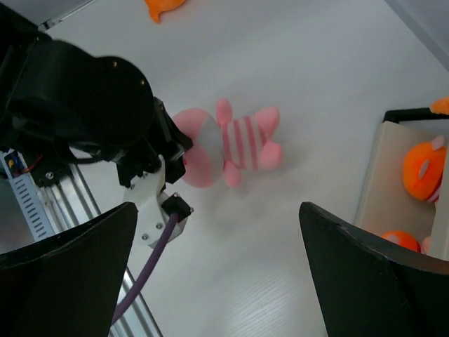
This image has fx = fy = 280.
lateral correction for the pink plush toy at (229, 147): right
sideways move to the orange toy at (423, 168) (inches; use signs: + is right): +11.5
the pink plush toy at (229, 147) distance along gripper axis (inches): 8.1
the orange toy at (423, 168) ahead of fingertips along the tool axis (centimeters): 17.4
